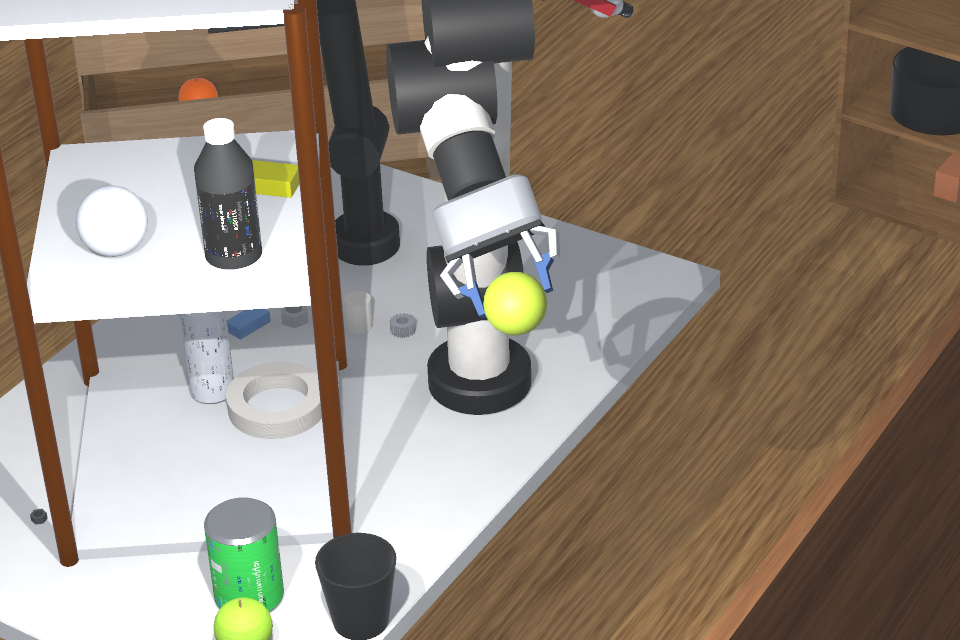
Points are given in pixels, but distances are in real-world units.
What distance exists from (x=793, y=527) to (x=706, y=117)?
2206mm

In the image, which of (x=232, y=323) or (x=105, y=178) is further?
(x=232, y=323)

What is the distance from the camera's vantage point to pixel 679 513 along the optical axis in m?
3.30

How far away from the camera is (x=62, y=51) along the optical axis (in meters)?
4.55

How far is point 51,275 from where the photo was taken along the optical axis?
2207mm

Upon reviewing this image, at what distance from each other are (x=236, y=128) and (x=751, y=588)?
1.65 meters

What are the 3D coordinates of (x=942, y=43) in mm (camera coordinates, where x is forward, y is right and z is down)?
(3702, 792, -473)

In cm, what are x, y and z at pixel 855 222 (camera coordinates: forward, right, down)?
(393.3, 68.3, -17.7)

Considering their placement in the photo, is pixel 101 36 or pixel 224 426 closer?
pixel 224 426

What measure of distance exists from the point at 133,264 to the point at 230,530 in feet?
0.95

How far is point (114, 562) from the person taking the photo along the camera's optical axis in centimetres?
234.8

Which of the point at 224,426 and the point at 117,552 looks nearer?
the point at 117,552

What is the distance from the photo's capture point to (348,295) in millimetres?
2668

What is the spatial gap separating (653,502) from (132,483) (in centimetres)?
111.5

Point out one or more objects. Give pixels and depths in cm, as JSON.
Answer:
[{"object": "block", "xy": [275, 178], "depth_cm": 230.7}, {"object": "can", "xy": [244, 552], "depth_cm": 221.2}]

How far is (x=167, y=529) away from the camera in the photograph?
236.7cm

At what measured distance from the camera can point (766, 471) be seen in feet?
11.08

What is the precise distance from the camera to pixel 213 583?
89.16 inches
